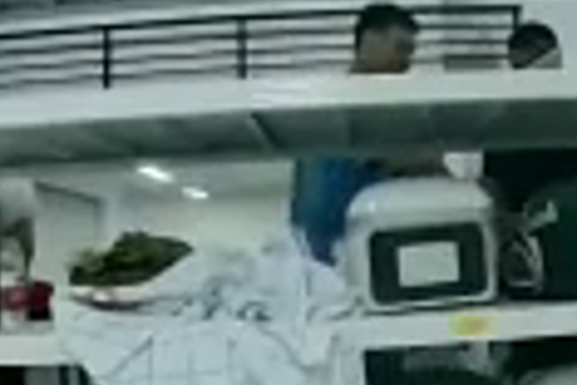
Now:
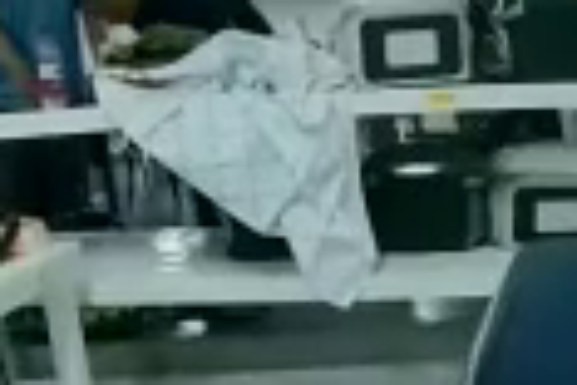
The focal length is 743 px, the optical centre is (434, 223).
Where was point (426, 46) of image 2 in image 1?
[445, 261]
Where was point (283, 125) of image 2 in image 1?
[277, 363]
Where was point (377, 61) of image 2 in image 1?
[388, 280]
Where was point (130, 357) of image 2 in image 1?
out of view
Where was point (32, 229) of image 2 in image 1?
out of view
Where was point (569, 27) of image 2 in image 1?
out of view
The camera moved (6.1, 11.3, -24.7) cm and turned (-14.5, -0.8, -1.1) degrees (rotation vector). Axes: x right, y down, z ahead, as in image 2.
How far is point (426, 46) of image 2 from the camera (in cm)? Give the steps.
Match in image 1: (445, 261)
Lens distortion: small
Corrected for the turn = (445, 261) rotated by (14.5, 0.8, 1.1) degrees = (457, 71)
Parallax in x = 457 - 426 = 31 px
Pixels from centre = 457 - 434 = 23 px
Depth = (focal length × move right - pixels from centre × move ahead) / parallax = (743 × 6.1 - 23 × (-24.7)) / 31 = (4532.3 - (-568.1)) / 31 = 5100.4 / 31 = 164.5 cm
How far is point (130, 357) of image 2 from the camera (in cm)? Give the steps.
Match in image 1: out of view, so can't triangulate
Depth by eye ≈ 218.0 cm
